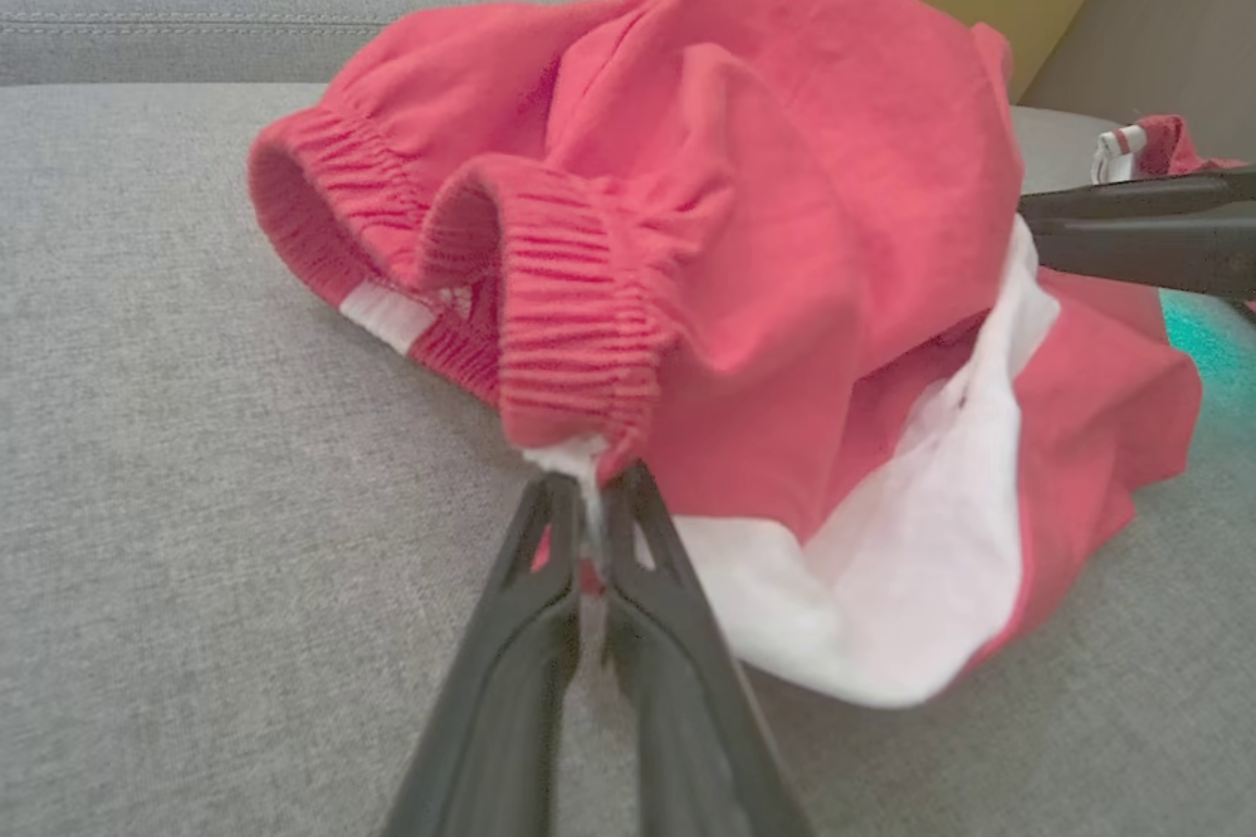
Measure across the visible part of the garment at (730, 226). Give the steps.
Actual size ~ 18.1 cm
Edge pixels: (473, 6), (1100, 544)
Size in the image = sqrt((1100 - 473)**2 + (544 - 6)**2) = 826 px
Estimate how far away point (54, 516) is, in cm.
13.0
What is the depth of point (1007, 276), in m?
0.163
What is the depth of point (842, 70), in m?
0.167
